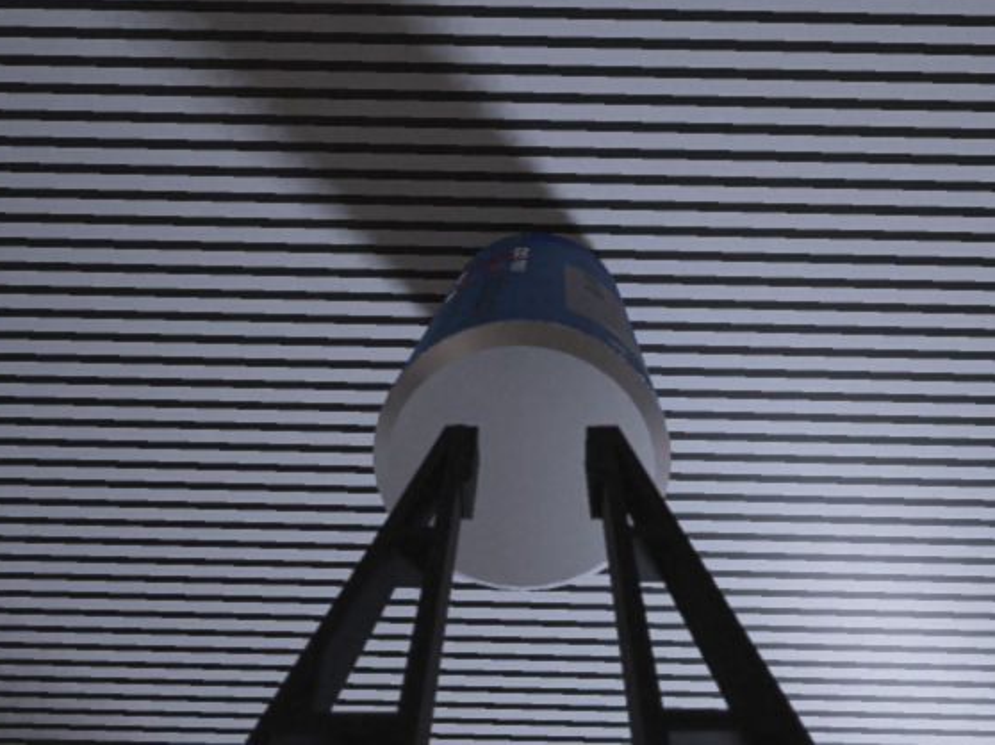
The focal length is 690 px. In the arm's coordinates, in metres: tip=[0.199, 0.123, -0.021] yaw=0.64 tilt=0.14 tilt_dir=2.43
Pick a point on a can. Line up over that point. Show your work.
Can: pixel (526, 405)
Where the gripper would land: (536, 386)
Offset right in the image ≈ -0.002 m
Offset up in the image ≈ -0.004 m
Image right, in the arm's axes = (cos(yaw), sin(yaw)) = (cos(0.64), sin(0.64)) = (0.802, 0.597)
Image up, in the arm's axes = (-sin(yaw), cos(yaw)) = (-0.597, 0.802)
Move = offset right × image right + offset up × image up = -0.002 × (0.802, 0.597) + (-0.004) × (-0.597, 0.802) = (0.001, -0.004) m
New position = tip + move = (0.199, 0.123) + (0.001, -0.004) = (0.200, 0.119) m
Length of the move = √(0.001² + (-0.004)²) = 0.004 m
Lined up to begin with (within 0.02 m)? 0.004 < 0.02, so yes
